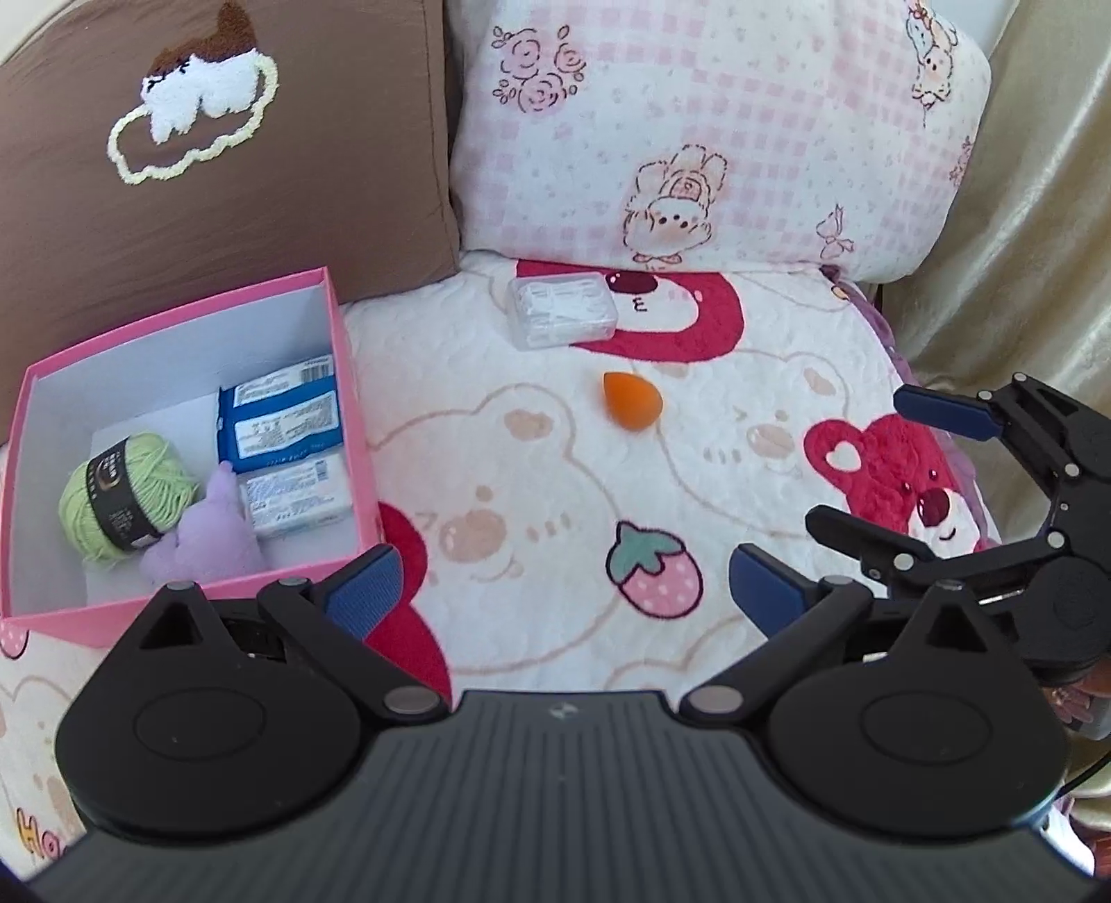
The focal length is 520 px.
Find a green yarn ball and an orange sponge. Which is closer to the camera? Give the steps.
Green yarn ball: at (121, 497), depth ≈ 25.5 cm
Orange sponge: at (630, 401), depth ≈ 40.1 cm
Depths: 25.5 < 40.1
Answer: green yarn ball
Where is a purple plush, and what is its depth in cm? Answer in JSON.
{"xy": [209, 542], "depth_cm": 28.4}
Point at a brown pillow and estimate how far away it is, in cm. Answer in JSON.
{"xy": [209, 209], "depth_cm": 29.8}
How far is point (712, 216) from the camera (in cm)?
46.9
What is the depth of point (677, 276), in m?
0.512
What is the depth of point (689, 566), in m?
0.366
